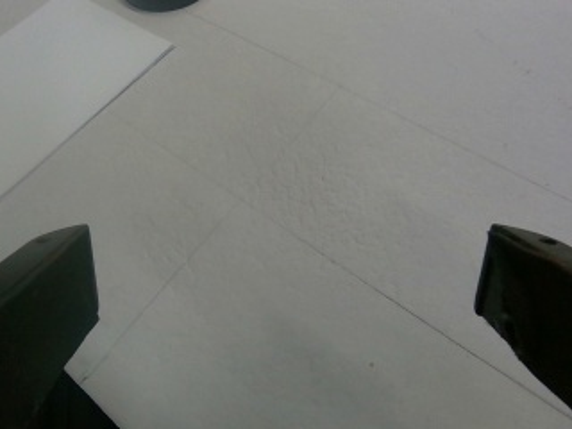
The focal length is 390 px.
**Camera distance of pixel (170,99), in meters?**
Around 0.221 m.

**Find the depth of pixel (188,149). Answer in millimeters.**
206 mm or so.

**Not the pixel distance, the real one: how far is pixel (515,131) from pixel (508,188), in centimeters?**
It's about 3.7 cm.

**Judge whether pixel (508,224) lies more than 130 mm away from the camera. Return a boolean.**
true

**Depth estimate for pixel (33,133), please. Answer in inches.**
Pixel (33,133) sits about 8.2 in away.

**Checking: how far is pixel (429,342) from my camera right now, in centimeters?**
Approximately 16.6 cm.

